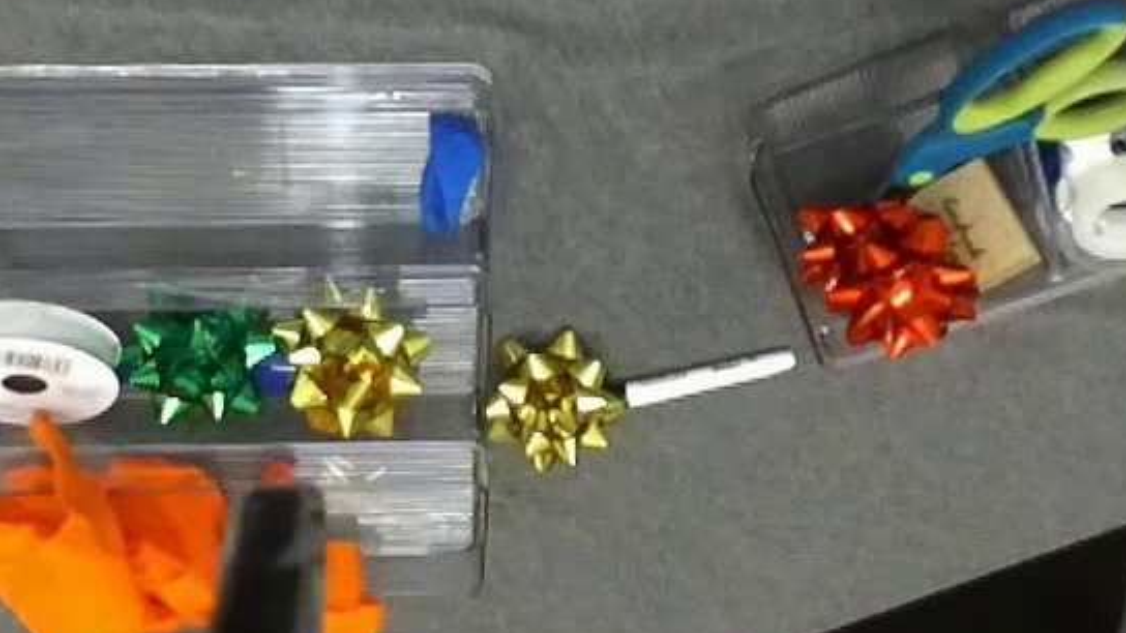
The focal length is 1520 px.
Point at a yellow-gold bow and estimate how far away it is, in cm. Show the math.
Position in the image: (352, 352)
Opposite edges: (294, 383), (427, 351)
Size in pixels = sqrt((427 - 294)^2 + (383 - 351)^2) = 137 px
Physical size: about 6.1 cm
Depth = focal length * physical size / size in pixels = 1520 * 6.1 / 137 = 67.7 cm
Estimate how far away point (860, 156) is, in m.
0.691
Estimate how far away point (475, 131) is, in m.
0.663
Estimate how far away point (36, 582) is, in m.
0.650
